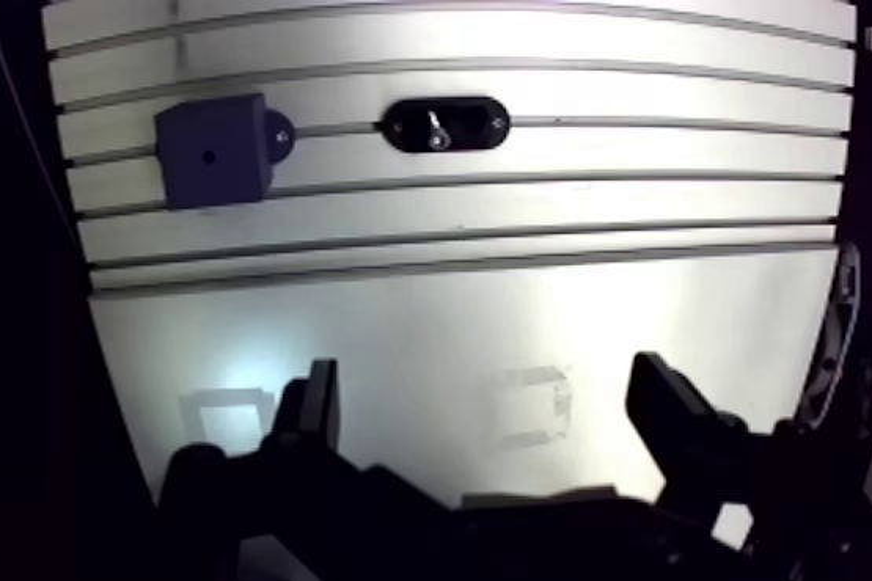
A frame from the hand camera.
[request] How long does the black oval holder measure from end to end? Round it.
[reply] around 4 inches
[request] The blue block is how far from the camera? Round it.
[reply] Around 16 inches.
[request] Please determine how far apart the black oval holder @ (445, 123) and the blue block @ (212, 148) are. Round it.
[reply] Looks like 7 inches.
